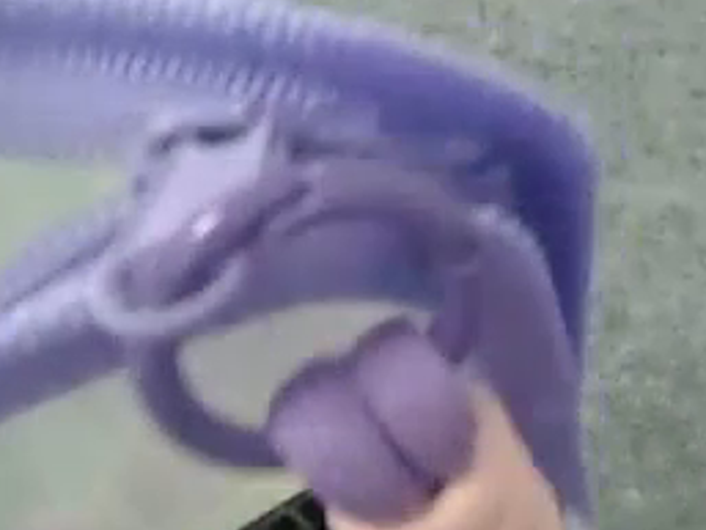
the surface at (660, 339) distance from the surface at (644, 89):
0.105 metres
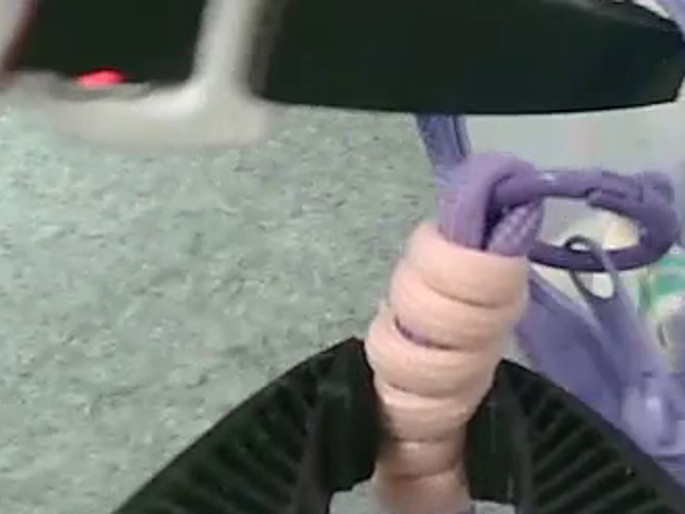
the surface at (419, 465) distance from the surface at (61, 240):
0.394 metres
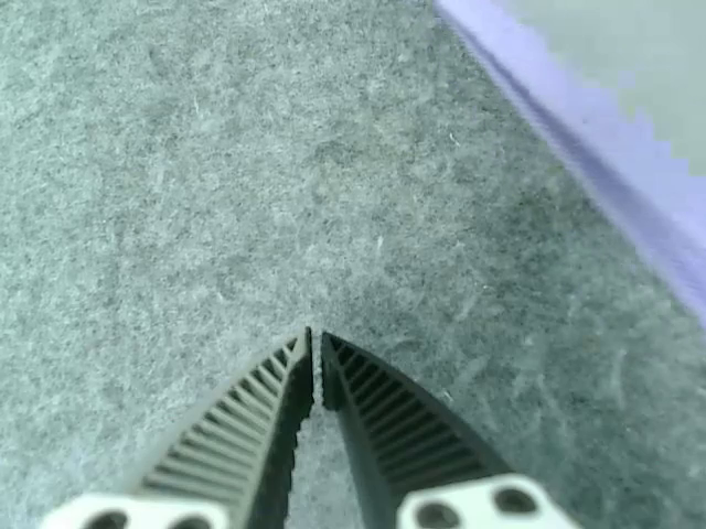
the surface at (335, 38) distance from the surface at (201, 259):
0.094 metres
